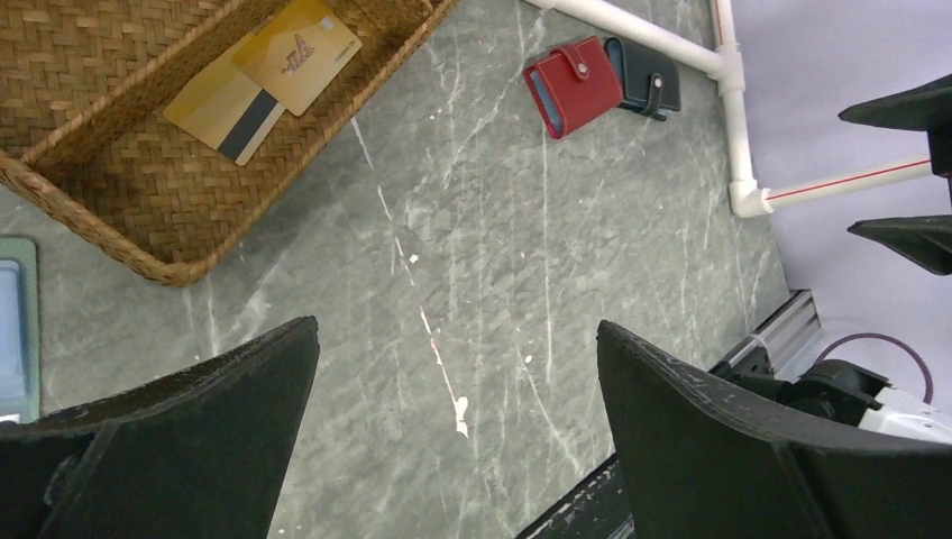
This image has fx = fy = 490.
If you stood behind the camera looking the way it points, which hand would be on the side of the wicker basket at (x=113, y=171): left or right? left
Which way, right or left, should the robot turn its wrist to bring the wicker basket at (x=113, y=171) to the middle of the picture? left
